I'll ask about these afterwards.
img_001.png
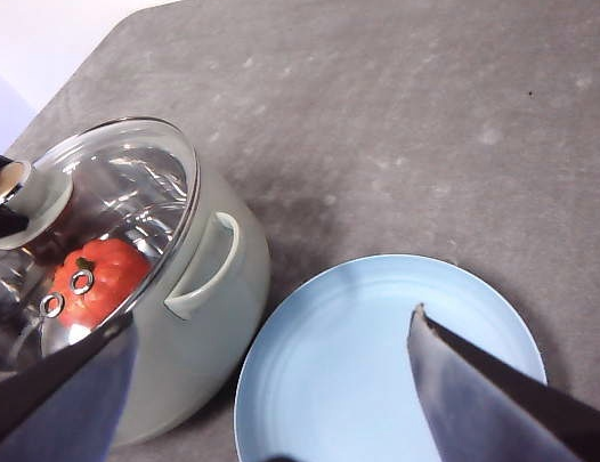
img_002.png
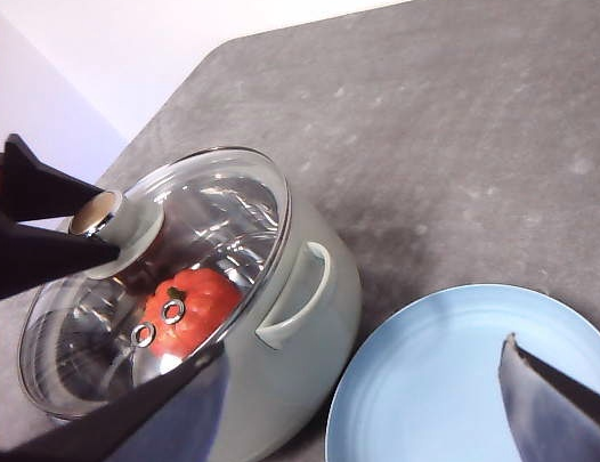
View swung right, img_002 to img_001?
Yes.
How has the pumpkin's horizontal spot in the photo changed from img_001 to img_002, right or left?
Right.
